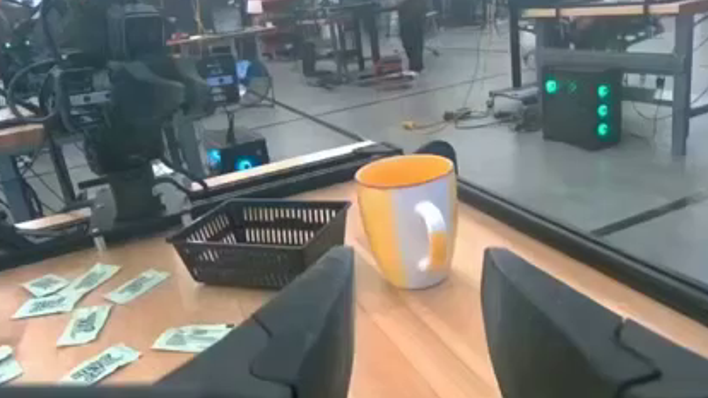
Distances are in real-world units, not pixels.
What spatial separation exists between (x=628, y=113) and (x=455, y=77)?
5.789 feet

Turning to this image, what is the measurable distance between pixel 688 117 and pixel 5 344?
3.31 metres

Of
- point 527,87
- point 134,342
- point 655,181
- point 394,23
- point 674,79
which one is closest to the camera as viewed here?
point 134,342

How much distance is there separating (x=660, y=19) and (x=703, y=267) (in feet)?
5.44

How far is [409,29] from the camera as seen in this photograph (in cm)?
493.4

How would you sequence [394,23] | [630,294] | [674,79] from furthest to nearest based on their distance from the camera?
[394,23] > [674,79] > [630,294]

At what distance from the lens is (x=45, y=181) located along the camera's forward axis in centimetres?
246.9

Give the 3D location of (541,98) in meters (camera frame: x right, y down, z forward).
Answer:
(1.204, -0.649, 3.512)

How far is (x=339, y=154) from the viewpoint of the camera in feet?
2.83

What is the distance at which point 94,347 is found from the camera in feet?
1.57

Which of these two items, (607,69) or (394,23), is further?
(394,23)

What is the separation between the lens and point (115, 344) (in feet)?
1.57

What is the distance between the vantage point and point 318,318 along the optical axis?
0.07m

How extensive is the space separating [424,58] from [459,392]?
4911 millimetres

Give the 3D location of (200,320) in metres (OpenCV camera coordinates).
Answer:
(-0.135, 0.107, 0.498)

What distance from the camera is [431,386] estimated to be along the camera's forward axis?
14.60 inches

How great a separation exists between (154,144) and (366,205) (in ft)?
1.10

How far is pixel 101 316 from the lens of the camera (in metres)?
0.53

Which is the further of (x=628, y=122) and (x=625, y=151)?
(x=628, y=122)

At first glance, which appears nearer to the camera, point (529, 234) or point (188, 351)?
point (188, 351)

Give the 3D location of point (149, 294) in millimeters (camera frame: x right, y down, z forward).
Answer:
(-202, 95, 559)

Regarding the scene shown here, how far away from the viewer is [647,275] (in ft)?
1.43

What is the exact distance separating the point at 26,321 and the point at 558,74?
132.69 inches
